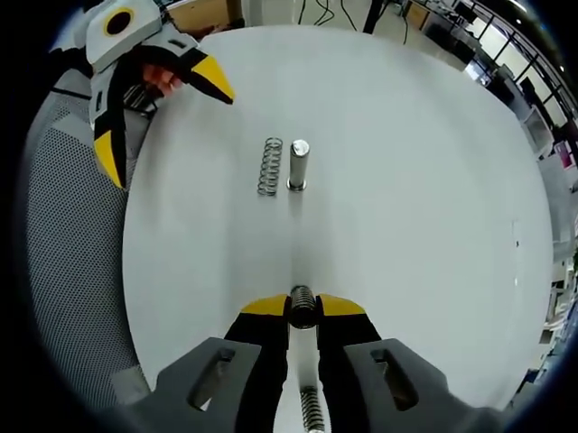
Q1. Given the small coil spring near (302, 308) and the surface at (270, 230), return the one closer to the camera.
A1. the small coil spring near (302, 308)

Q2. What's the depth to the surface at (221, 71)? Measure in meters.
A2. roughly 0.112 metres

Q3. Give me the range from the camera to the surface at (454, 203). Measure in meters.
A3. roughly 0.166 metres

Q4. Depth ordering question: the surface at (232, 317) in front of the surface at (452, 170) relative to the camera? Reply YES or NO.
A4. YES

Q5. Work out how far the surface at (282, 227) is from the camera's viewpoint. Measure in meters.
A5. roughly 0.153 metres

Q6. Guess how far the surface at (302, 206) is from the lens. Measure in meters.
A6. roughly 0.158 metres

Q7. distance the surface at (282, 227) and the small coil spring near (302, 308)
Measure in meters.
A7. roughly 0.069 metres

